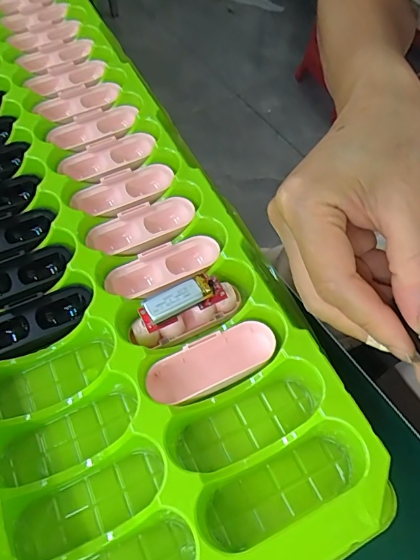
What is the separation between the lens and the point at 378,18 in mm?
254

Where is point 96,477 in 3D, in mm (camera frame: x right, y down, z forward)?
(-51, 89, 201)

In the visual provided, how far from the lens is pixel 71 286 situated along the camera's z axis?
24.2 centimetres

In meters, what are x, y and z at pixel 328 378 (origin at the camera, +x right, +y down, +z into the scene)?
(0.052, 0.043, 0.196)

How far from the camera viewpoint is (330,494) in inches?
7.58

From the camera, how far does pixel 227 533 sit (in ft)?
0.613

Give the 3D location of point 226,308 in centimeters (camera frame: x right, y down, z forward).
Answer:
(0.9, 1.5, 24.0)

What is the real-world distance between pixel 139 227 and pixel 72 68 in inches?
6.45

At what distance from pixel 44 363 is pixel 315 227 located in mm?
152

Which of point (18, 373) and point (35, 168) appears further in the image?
point (35, 168)

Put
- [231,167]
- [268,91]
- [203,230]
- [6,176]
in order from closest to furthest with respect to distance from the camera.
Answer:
[203,230]
[6,176]
[231,167]
[268,91]

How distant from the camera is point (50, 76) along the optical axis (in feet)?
1.107

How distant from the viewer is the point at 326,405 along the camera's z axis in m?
0.191

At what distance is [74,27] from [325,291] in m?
0.323

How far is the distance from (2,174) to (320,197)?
20.6 centimetres

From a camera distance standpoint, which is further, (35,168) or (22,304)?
(35,168)

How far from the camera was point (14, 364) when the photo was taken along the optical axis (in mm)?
225

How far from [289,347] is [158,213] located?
0.116m

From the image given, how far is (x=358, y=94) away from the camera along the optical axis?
0.688 feet

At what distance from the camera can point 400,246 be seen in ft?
0.575

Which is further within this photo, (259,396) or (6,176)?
(6,176)

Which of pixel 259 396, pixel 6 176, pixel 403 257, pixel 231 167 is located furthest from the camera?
pixel 231 167

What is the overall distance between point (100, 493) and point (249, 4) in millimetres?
2014
